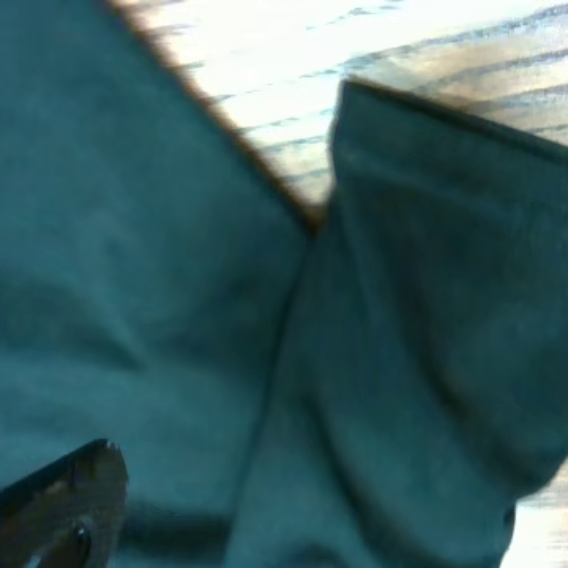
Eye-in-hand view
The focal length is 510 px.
Operator: Depth of the black fabric seen at column 341, row 379 from the viewer?
A) 30.3 cm
B) 16.3 cm
C) 56.5 cm
Robot: B)
Operator: For alignment with the black fabric seen at column 341, row 379, what lateral step should the arm take?
Robot: left by 0.3 cm
